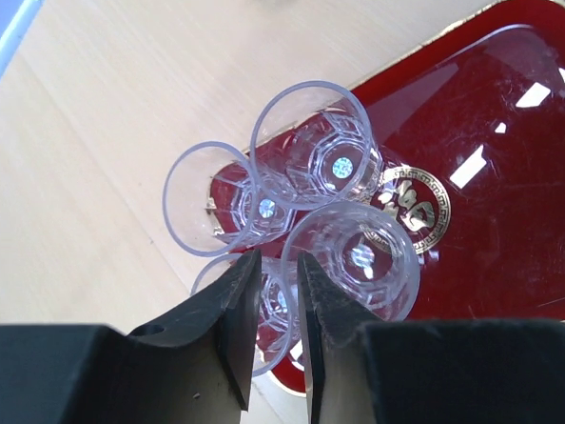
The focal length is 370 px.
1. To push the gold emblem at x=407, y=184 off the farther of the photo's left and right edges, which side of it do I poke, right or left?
Right.
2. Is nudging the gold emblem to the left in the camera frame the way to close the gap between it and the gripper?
Yes.
